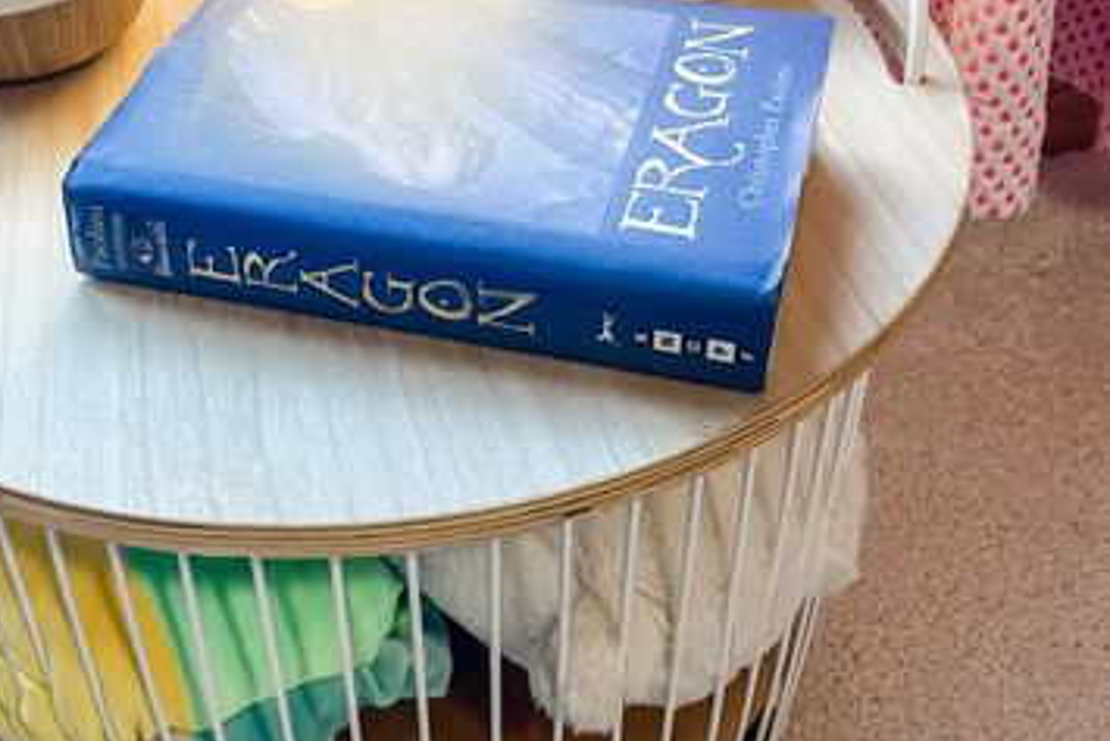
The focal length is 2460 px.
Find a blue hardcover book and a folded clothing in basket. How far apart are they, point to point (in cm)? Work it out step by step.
Blue hardcover book: at (467, 161), depth ≈ 83.7 cm
Folded clothing in basket: at (164, 648), depth ≈ 86.6 cm
Difference in the image plane ≈ 20.1 cm
Depth difference = 86.6 - 83.7 = 2.9 cm
Total distance = √(difference in the image plane² + depth difference²) = √(20.1² + 2.9²) = 20.3 cm
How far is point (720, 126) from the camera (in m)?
0.843
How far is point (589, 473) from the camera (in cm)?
78.5
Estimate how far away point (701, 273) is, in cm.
78.4
